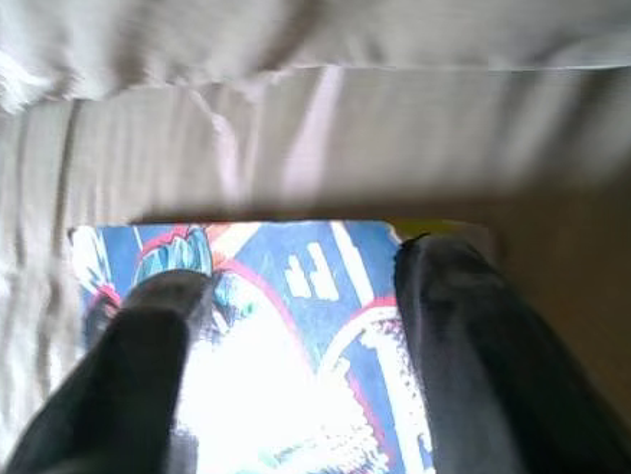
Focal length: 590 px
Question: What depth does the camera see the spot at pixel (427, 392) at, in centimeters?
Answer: Approximately 9.4 centimeters.

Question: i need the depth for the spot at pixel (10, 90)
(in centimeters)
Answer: Approximately 28.4 centimeters.

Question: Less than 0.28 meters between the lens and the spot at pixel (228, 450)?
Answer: Yes.

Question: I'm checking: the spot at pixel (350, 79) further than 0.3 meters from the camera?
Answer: No.

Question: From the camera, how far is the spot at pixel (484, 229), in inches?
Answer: Approximately 5.3 inches.

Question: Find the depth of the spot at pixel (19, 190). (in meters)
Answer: Approximately 0.414 meters.

